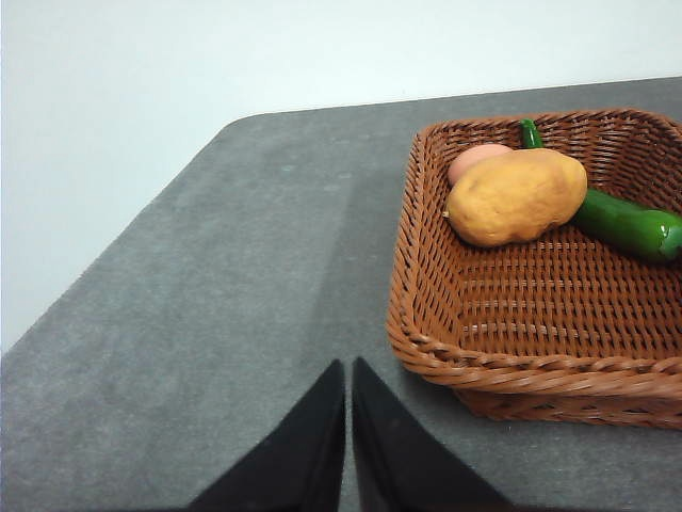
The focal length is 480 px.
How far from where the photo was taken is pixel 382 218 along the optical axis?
42.3cm

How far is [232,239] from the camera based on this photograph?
16.61 inches

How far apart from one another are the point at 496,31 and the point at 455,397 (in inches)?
21.89

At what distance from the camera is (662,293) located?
28.5 cm

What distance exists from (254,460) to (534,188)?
279mm

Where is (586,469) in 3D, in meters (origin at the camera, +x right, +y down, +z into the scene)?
(0.104, 0.094, 0.213)

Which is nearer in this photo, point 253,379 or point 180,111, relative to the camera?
point 253,379

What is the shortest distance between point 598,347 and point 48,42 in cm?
82.1

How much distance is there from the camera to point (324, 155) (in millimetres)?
571

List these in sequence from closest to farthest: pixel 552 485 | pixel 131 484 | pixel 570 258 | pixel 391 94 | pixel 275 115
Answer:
pixel 552 485
pixel 131 484
pixel 570 258
pixel 391 94
pixel 275 115

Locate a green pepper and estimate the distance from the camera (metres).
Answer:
[623, 223], 0.307 metres

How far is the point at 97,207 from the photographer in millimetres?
839

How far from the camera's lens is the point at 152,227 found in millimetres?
461

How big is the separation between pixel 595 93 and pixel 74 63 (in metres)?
0.738

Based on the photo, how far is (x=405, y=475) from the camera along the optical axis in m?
0.073

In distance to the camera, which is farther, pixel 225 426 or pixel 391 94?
pixel 391 94

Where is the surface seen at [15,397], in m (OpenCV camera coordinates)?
(-0.201, 0.085, 0.292)

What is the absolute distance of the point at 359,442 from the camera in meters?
0.103
